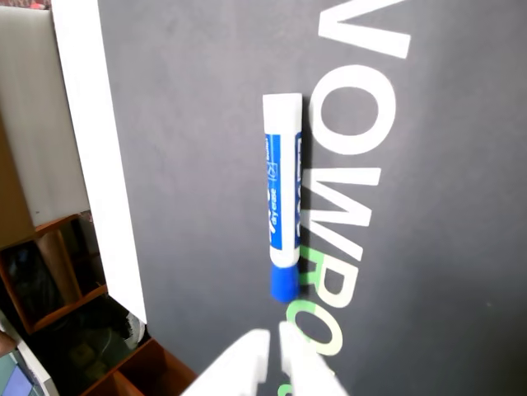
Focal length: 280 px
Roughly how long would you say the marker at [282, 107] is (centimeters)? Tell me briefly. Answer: About 11.4cm, I think.
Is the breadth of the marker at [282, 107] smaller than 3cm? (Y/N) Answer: Y
